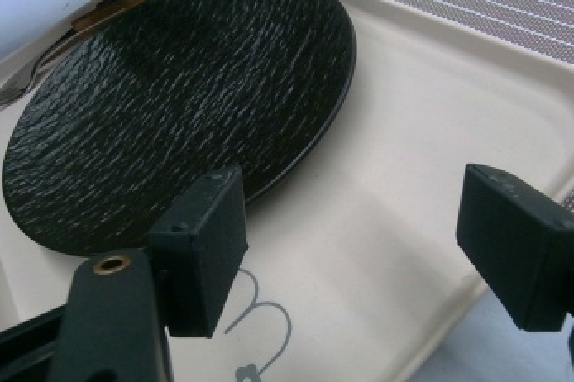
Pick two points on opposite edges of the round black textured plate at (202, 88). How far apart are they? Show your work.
Actual size: about 21.6 cm
Opposite edges: (4, 180), (353, 37)
Apparent size = sqrt((353 - 4)^2 + (180 - 37)^2) = 377 px
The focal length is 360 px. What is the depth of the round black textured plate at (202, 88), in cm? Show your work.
Depth = focal length * actual size / apparent size = 360 * 21.6 / 377 = 20.6 cm
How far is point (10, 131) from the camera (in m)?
0.259
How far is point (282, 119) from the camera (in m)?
0.176
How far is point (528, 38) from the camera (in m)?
0.189
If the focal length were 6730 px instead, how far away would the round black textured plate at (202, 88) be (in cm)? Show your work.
Depth = focal length * actual size / apparent size = 6730 * 21.6 / 377 = 385.6 cm
